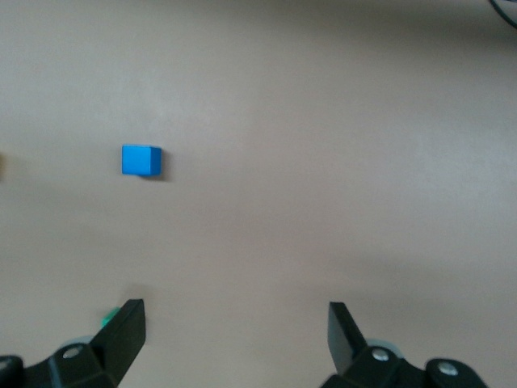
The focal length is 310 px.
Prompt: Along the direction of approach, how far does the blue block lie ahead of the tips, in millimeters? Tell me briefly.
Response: Around 375mm to go.

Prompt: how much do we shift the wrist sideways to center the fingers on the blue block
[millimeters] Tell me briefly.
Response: Roughly 187mm to the left.

